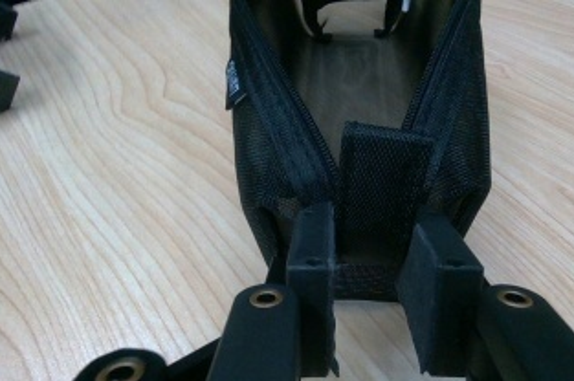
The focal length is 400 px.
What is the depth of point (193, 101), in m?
0.231
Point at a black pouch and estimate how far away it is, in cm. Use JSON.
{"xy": [367, 103], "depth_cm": 22.3}
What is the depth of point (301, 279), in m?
0.073
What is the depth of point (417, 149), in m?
0.082
